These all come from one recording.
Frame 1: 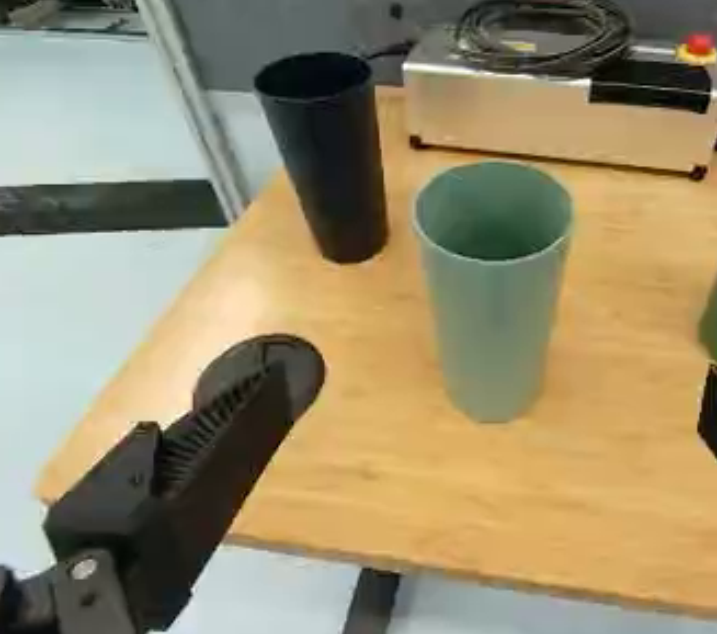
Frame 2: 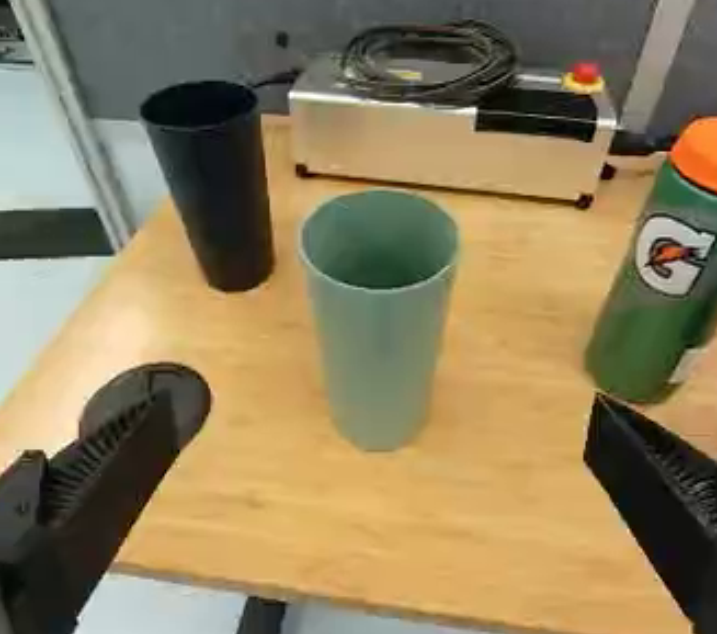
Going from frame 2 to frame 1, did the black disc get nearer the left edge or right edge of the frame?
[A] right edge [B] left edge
A
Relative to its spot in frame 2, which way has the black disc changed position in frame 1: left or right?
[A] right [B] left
A
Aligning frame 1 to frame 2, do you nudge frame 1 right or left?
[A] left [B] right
A
